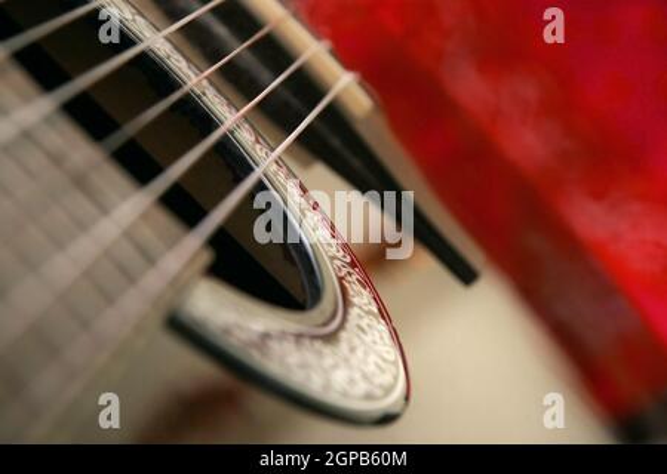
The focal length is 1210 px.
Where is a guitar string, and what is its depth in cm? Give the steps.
Position in the image: (166, 268)
Edges: (15, 402), (353, 76)
Apparent size = sqrt((353 - 15)^2 + (402 - 76)^2) = 470 px
Real size ≈ 20.0 cm
Depth = focal length * real size / apparent size = 1210 * 20.0 / 470 = 51.5 cm
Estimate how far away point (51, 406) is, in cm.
46.7
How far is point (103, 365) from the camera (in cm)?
48.4
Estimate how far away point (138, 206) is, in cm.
55.7
